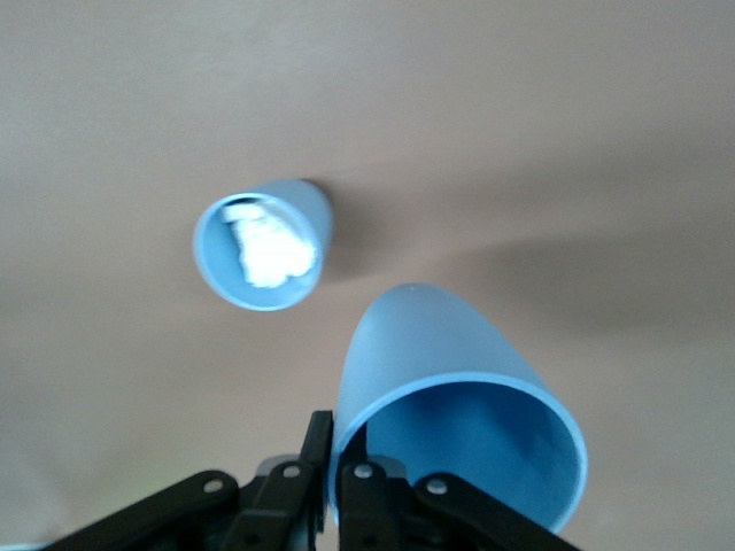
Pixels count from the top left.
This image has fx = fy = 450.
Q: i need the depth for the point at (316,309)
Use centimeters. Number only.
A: 40.6
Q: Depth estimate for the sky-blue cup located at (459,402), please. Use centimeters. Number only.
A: 20.7
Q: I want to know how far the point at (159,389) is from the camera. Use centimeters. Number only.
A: 46.4
